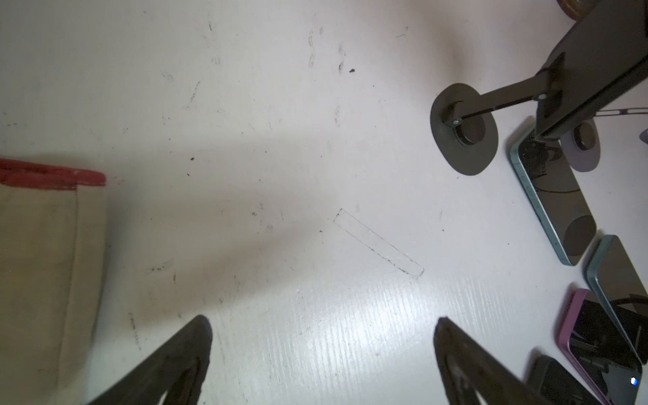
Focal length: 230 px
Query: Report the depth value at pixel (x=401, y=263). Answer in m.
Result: 0.187 m from the camera.
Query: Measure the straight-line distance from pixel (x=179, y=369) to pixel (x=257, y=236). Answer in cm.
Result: Looks like 8.3 cm.
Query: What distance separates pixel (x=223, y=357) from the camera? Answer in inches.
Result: Close to 5.5 in.
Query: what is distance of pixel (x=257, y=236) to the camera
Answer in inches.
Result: 6.0 in, roughly.
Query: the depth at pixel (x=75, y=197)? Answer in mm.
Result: I'd estimate 107 mm.
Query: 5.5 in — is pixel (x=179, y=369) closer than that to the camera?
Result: yep
